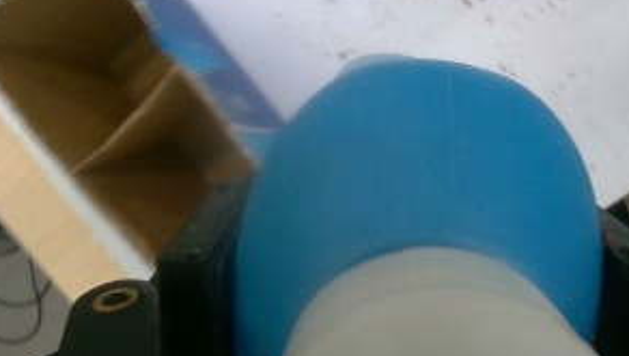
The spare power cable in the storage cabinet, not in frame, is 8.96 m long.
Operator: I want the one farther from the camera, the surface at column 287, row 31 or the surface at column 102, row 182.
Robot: the surface at column 287, row 31
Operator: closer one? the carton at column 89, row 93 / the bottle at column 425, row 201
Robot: the bottle
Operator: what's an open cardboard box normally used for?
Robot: storing or shipping items
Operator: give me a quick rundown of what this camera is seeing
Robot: A rounded blue object with a whitish end sits close to the camera between black gripper parts. To the left is an open cardboard box with a divider inside, and behind is a white surface with dark specks. Some dark cables show at the lower left edge.
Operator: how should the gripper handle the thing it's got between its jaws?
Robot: Hold it firmly enough that it doesn't slip, but don't squeeze hard enough to dent it.
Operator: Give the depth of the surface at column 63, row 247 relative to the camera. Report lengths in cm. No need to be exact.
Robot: around 49 cm
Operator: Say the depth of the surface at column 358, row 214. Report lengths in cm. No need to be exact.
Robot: around 7 cm
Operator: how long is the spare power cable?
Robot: The spare power cable is 8.96 m long.
